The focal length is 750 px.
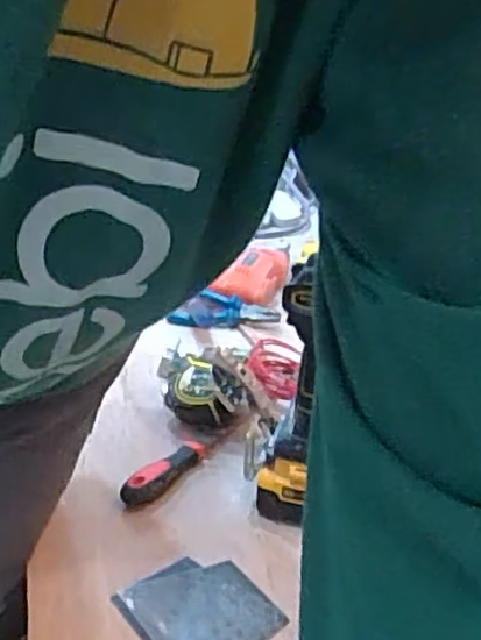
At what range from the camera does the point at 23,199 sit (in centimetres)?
22.8

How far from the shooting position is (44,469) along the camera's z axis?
56.9cm

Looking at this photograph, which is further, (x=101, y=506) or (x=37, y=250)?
(x=101, y=506)

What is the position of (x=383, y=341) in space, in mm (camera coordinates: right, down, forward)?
(36, 5, 192)

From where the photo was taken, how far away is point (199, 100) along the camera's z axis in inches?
8.05

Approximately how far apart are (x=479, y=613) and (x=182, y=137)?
150 mm

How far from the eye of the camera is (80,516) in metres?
0.648

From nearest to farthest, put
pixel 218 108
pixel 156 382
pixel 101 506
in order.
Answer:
pixel 218 108 → pixel 101 506 → pixel 156 382

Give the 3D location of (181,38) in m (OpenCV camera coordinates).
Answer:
(-0.015, -0.071, 0.192)

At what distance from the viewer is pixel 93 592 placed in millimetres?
571

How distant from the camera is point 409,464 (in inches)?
7.61

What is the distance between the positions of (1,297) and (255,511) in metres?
0.473

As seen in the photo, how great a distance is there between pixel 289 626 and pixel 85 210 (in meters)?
0.428

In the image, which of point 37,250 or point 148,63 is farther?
point 37,250

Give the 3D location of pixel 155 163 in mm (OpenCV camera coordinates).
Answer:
(-25, -46, 220)

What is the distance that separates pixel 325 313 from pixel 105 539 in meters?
0.471

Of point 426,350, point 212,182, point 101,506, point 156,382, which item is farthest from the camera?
point 156,382

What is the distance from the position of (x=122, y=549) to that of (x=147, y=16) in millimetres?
515

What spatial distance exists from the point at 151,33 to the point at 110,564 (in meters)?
0.497

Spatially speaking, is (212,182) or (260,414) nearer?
(212,182)

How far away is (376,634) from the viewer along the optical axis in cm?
21.9

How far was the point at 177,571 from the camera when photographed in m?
0.603

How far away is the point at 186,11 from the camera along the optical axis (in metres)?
0.187
